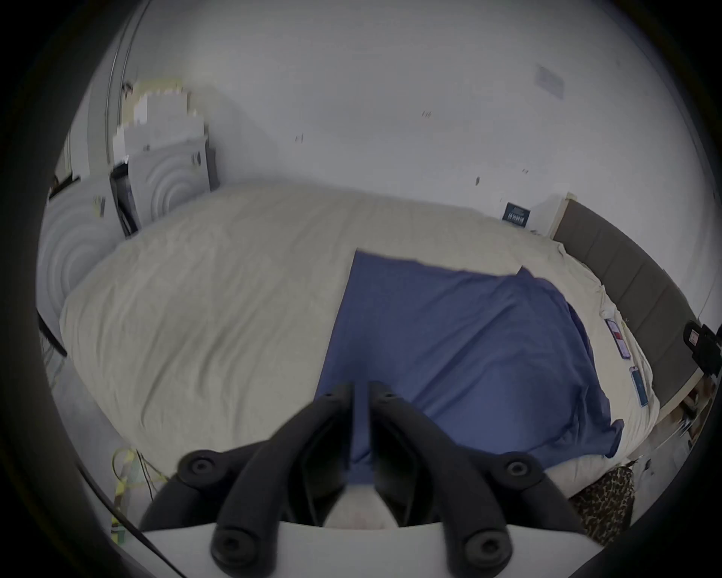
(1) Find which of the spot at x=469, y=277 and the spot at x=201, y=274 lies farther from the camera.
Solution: The spot at x=469, y=277.
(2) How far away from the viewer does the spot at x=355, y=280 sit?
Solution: Approximately 0.418 m.
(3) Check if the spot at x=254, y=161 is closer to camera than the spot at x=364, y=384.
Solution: No.
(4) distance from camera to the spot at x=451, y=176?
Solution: Approximately 0.958 m.
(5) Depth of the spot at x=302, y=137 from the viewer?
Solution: Approximately 0.931 m.
